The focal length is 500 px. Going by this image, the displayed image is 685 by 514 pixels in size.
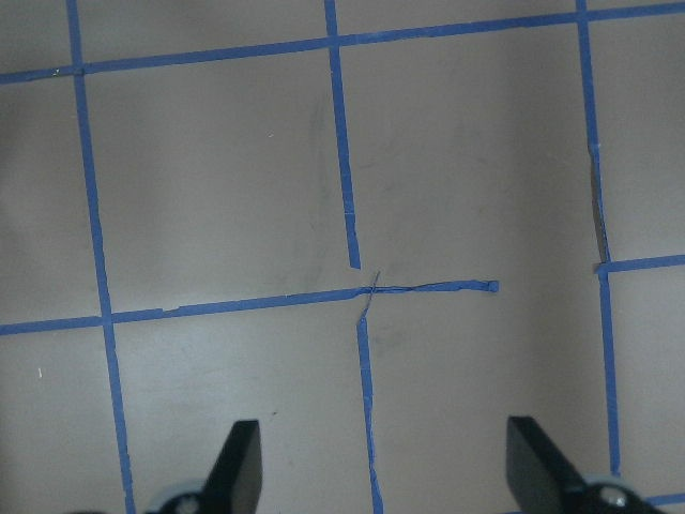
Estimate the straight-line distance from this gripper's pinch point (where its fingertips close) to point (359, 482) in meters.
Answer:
0.372

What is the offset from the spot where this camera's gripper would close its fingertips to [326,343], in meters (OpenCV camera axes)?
(-0.029, 0.025, 0.324)

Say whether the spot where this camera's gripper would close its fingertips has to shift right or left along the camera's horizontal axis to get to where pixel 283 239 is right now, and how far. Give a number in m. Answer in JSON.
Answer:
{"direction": "left", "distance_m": 0.071}

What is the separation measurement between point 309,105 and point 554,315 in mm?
311

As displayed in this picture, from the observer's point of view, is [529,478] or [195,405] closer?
[529,478]

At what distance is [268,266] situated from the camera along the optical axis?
0.479m

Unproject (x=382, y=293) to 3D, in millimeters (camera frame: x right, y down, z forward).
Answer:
(38, 34, 482)

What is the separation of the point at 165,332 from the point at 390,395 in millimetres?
228

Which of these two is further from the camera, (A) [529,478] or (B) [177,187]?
(B) [177,187]

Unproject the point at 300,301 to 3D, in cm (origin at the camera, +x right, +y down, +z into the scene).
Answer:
(-4.2, 4.1, 48.2)

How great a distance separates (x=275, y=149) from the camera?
47.2 centimetres

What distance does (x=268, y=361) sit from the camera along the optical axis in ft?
1.593

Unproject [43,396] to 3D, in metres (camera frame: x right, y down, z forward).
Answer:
(-0.294, 0.135, 0.485)

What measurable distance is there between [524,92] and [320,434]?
384mm

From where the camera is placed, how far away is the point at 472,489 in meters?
0.496

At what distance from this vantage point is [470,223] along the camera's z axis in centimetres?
47.8

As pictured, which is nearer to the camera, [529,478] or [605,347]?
[529,478]

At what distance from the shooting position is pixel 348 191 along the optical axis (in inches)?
18.73

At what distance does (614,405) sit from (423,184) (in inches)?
11.41

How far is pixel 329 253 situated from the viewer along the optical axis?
1.572 feet

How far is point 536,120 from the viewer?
47.3cm

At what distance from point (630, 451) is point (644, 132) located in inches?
12.37

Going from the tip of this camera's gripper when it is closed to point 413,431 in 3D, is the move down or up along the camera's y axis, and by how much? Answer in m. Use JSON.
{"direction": "down", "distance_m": 0.112}

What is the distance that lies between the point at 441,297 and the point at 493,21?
0.265 metres

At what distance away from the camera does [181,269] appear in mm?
479
